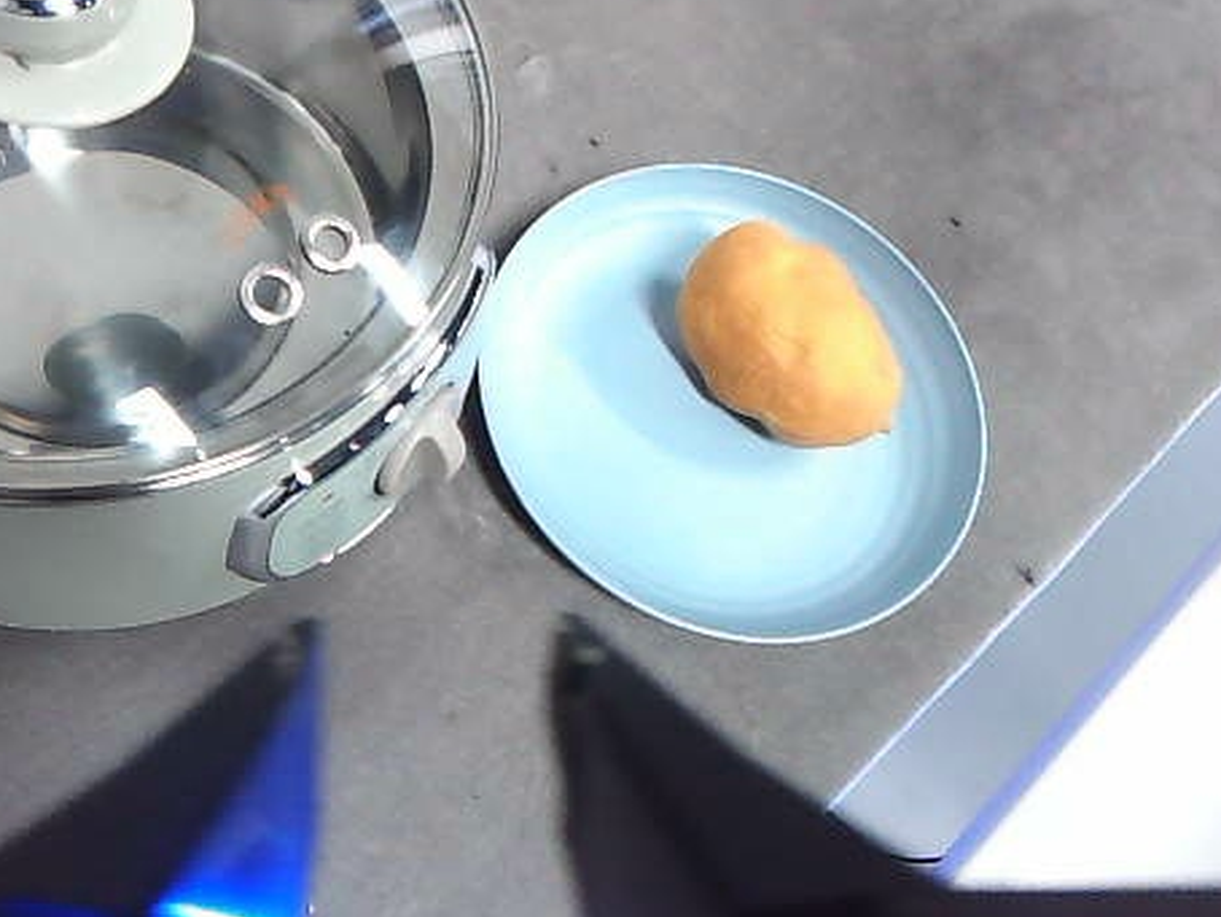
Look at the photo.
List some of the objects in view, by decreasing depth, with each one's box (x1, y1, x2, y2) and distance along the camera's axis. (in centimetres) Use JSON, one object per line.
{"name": "light blue plate", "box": [481, 164, 987, 643], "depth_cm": 46.9}
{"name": "orange bread roll", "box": [678, 221, 901, 446], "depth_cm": 44.0}

